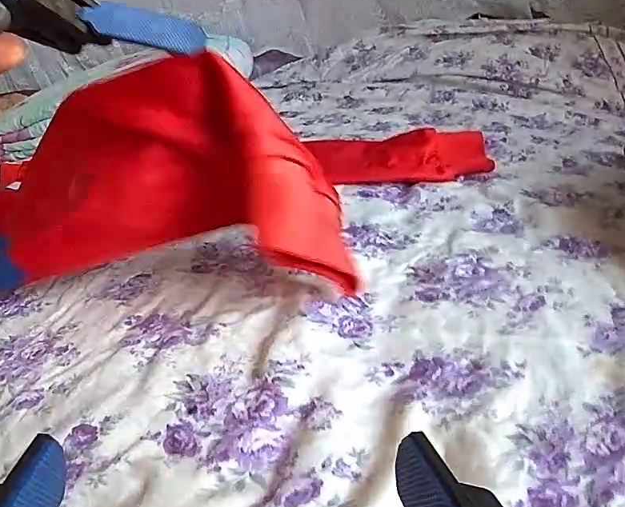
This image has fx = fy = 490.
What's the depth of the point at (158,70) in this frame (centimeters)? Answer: 24.8 cm
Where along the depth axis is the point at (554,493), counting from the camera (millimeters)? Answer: 155 mm
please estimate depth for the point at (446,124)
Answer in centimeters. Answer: 62.7 cm
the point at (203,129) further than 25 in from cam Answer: no
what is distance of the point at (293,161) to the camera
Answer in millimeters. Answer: 259 mm
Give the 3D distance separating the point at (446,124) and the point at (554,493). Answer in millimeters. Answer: 546 mm
